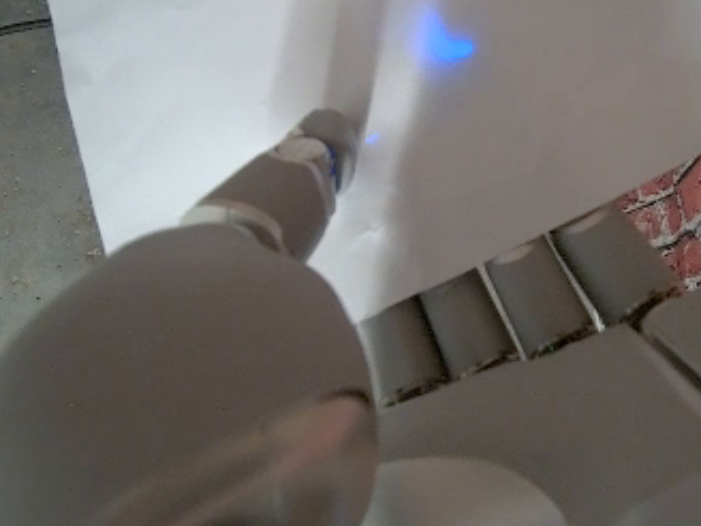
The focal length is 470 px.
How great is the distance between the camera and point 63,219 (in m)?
0.848

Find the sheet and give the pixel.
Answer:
(644, 45)

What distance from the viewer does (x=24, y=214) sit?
845 mm

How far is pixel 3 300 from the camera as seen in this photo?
2.751 ft

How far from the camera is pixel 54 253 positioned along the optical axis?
0.844 meters
